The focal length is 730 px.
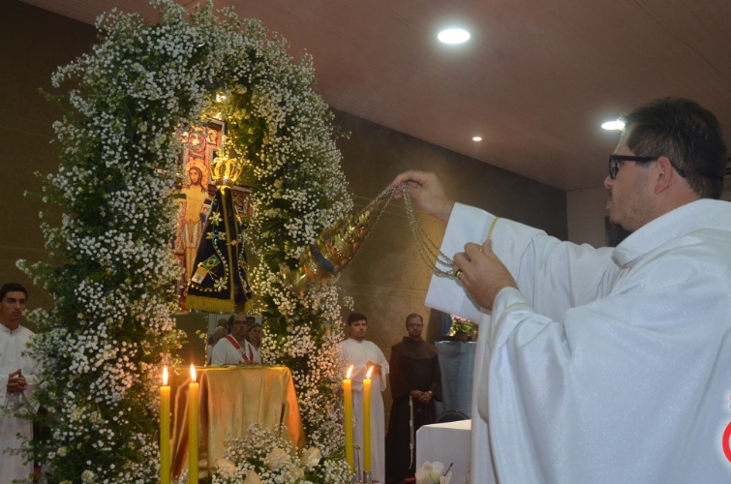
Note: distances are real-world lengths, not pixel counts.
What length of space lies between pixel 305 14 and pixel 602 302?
587 centimetres

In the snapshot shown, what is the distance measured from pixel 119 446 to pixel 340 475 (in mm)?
955

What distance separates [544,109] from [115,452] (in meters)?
7.64

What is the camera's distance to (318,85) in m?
8.65

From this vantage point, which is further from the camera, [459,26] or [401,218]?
[401,218]

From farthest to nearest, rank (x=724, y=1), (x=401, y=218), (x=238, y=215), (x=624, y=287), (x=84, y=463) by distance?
(x=401, y=218)
(x=724, y=1)
(x=238, y=215)
(x=84, y=463)
(x=624, y=287)

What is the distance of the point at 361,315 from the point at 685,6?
4988 millimetres

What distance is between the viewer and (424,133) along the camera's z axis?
10.6m

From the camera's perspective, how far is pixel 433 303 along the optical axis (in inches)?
103

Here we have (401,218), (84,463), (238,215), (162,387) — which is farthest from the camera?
(401,218)

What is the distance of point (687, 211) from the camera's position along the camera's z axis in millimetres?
1810

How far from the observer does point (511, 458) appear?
1557 millimetres

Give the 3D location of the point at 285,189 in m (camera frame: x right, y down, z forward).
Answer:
(-0.43, -0.28, 3.92)

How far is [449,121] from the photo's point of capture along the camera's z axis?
393 inches

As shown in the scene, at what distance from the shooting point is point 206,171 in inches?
162

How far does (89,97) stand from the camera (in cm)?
344

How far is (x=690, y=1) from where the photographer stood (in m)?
6.51

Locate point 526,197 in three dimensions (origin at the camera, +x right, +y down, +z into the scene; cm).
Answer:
(294, -81, 1320)

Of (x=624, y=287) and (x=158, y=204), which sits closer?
(x=624, y=287)

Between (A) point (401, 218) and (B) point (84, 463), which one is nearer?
(B) point (84, 463)

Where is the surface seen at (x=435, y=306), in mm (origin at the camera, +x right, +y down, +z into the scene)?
(250, 230, 2600)

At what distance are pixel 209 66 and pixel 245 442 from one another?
176cm

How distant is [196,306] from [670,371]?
254cm
